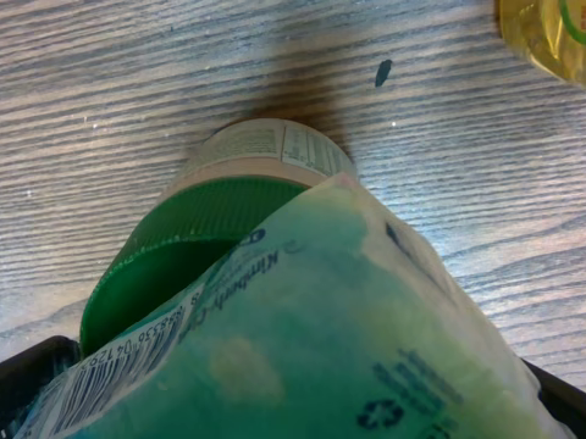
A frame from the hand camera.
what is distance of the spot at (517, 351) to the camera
Depth: 18.3 centimetres.
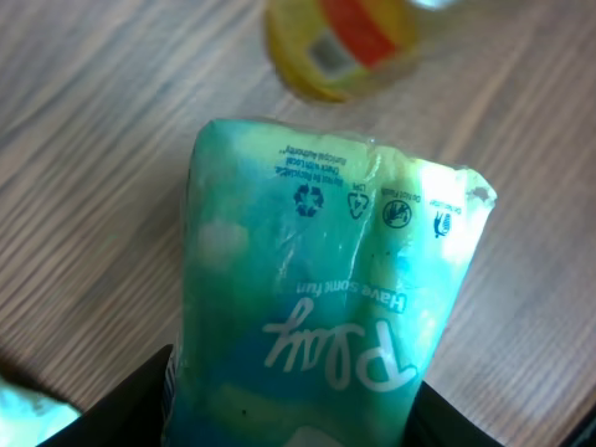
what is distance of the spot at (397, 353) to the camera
Depth: 6.6 centimetres.
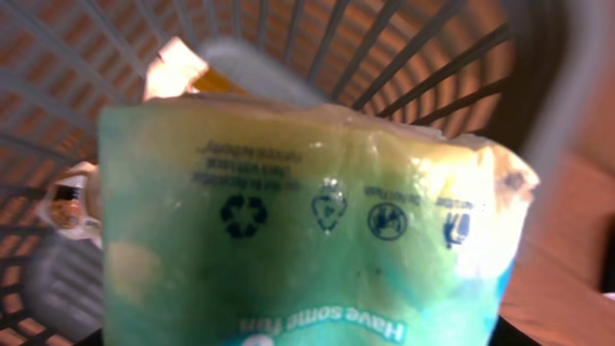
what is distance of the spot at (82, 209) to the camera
Depth: 28.3 centimetres.
